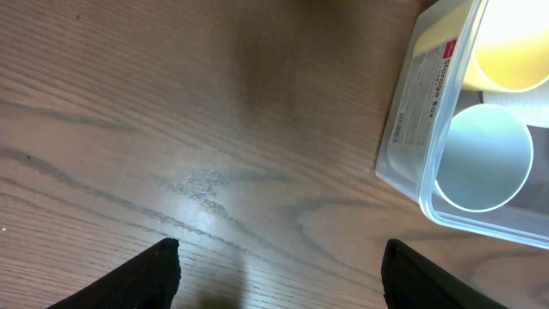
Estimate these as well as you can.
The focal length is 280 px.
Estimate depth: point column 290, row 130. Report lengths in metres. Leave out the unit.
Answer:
0.264
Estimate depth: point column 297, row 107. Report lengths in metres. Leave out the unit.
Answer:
0.262
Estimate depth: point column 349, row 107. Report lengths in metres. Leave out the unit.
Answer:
0.267
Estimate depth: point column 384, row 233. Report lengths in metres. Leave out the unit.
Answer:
0.288
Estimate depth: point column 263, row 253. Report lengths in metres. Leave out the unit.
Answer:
0.277
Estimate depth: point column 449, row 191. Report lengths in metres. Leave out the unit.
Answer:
0.206
